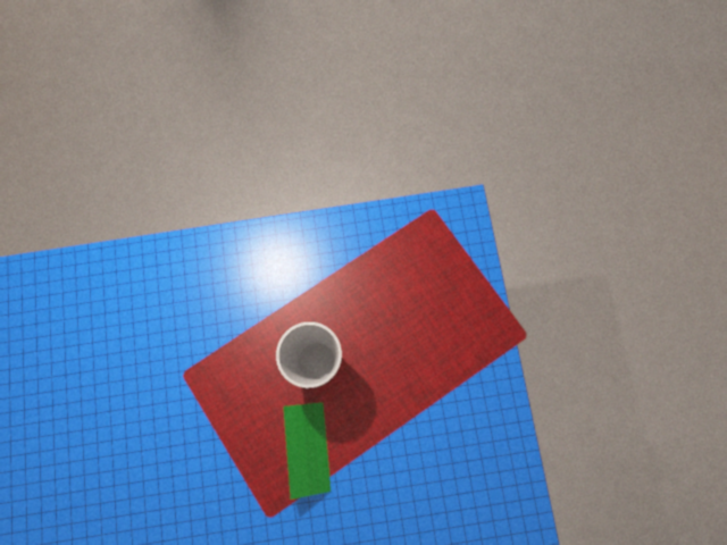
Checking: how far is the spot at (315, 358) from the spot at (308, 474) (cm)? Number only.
17
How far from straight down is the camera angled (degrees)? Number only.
13
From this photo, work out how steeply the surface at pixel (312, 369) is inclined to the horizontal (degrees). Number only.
0
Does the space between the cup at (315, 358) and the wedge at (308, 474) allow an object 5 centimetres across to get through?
No.
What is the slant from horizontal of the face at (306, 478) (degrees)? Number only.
34
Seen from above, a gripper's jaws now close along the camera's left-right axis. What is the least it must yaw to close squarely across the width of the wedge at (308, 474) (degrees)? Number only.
2
